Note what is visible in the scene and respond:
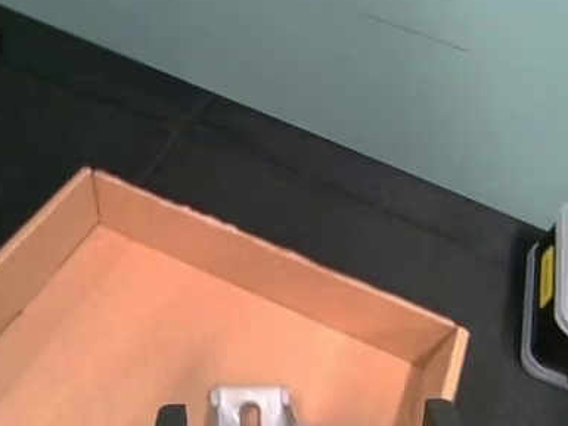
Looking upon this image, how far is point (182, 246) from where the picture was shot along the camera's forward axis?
0.982ft

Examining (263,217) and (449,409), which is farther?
(263,217)

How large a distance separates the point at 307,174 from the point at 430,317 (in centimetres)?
13.7

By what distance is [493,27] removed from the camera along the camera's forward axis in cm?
57.5

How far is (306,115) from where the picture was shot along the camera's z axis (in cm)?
74.5

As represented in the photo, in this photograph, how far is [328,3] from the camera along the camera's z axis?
0.632 meters

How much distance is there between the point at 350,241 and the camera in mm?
341

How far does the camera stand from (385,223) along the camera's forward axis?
13.94 inches

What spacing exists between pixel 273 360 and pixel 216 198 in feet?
0.361

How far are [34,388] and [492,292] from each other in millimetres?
244

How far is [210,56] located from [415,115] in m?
0.271

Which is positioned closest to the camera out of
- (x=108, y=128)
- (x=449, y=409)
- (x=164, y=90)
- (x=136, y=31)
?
(x=449, y=409)

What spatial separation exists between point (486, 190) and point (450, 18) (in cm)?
22.0

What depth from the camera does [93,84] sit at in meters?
0.396

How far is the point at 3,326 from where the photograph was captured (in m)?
0.262

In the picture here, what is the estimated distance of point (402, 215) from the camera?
14.20 inches

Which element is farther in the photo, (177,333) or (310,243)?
(310,243)

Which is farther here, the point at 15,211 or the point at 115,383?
the point at 15,211

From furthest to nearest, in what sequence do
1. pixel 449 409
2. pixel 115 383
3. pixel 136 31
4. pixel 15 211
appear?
pixel 136 31
pixel 15 211
pixel 115 383
pixel 449 409

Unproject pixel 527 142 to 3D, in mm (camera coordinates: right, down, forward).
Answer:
(263, -76, 640)

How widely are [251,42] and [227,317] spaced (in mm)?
491

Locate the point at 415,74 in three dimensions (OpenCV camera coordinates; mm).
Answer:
(143, -151, 643)

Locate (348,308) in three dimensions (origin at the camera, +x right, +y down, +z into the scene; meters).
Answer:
(0.031, 0.047, 0.283)
